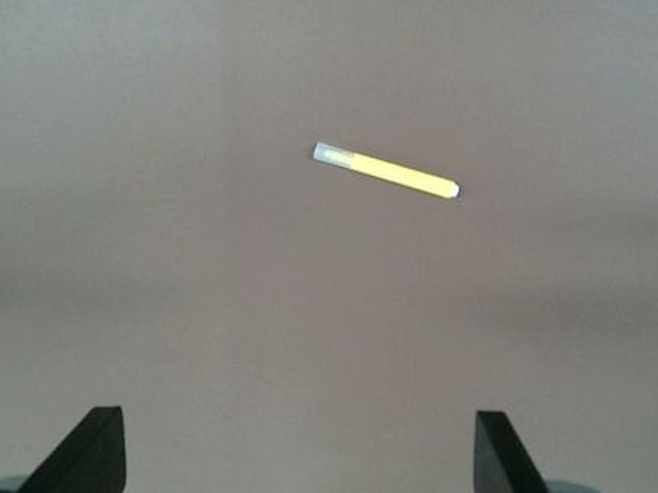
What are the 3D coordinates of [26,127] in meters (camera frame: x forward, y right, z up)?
(0.552, -0.280, 0.111)

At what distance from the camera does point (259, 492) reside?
2.109ft

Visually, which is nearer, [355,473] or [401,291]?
[401,291]

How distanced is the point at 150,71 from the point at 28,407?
376 millimetres

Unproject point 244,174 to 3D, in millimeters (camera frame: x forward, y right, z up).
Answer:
(546, -77, 66)

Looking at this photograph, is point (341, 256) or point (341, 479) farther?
point (341, 479)

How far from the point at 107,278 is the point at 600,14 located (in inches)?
19.96

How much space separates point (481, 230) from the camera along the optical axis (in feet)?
1.771

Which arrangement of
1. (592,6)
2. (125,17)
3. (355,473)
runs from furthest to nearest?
1. (355,473)
2. (125,17)
3. (592,6)

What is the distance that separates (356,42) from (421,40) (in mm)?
55

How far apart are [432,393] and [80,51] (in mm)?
458

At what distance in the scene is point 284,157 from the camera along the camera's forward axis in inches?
21.18

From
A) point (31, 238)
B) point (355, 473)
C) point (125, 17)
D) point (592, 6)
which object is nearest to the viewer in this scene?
point (592, 6)

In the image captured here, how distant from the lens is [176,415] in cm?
62.5

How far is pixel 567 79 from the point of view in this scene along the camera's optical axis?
0.494 meters

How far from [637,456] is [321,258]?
0.371 metres

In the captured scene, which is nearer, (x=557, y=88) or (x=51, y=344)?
(x=557, y=88)

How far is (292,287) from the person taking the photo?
22.56 inches

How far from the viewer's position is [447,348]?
22.71 inches

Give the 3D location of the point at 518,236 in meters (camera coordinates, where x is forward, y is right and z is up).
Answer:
(0.538, 0.172, 0.010)

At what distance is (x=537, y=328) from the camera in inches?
22.15

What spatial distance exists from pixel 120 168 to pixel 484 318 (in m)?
0.368

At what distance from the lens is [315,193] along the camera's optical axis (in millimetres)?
545
